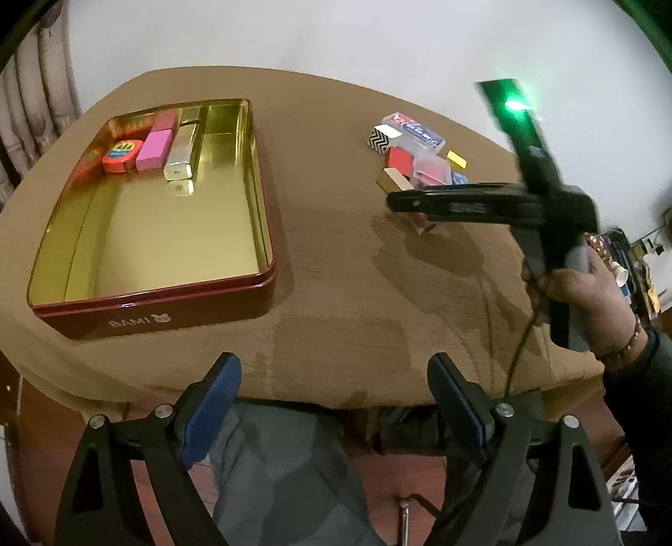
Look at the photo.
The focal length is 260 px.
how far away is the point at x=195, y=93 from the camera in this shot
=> Roughly 322 mm.
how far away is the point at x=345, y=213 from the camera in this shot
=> Roughly 247 mm.
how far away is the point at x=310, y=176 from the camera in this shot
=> Roughly 263 mm.
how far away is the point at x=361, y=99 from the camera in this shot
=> Roughly 406 mm.
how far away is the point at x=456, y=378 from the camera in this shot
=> Roughly 84 mm.
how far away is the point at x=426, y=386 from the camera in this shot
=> Roughly 182 mm.
